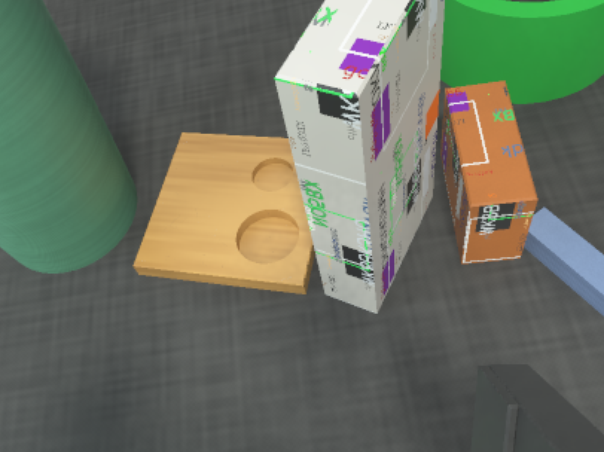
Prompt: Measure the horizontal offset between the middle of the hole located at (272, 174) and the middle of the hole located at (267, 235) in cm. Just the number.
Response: 3.3

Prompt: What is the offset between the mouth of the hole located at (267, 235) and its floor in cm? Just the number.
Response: 0.6

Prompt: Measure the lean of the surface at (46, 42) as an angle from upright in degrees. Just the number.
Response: 2

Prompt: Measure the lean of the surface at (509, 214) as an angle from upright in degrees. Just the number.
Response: 0

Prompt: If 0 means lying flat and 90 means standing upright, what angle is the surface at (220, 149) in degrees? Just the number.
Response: 0

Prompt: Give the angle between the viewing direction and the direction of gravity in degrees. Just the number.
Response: 34

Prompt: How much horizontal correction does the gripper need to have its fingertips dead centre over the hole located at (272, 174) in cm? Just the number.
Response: 15.0

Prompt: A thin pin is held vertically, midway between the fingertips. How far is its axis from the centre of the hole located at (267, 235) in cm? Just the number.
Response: 11.8

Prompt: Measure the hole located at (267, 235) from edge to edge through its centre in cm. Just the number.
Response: 2.7

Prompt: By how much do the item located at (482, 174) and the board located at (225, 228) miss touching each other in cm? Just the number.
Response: 4.7

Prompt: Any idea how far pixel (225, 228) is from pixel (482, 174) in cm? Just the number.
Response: 10.9

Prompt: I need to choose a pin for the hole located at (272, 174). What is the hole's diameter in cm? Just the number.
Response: 1.9

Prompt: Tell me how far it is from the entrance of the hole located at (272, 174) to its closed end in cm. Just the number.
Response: 0.4

